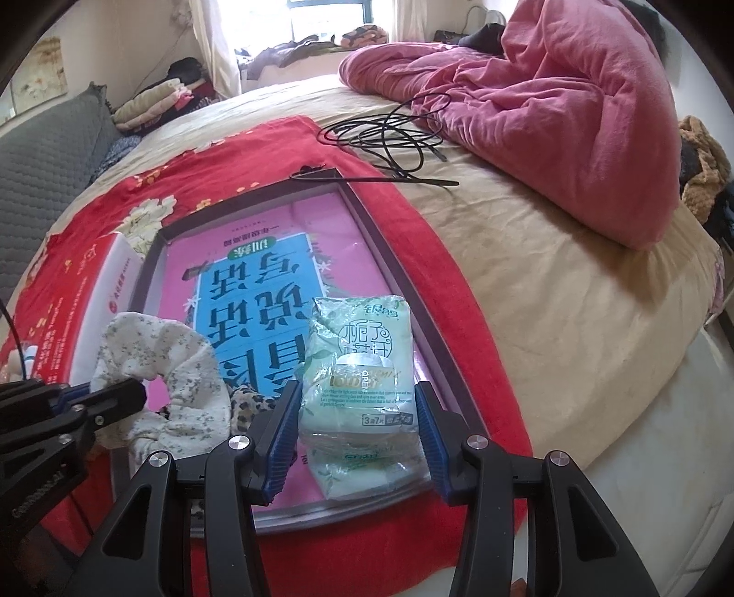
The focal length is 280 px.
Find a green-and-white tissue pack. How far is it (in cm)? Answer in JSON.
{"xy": [358, 407], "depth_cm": 11.0}
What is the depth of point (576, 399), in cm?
15.5
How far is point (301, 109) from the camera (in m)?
0.661
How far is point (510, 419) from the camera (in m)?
0.148
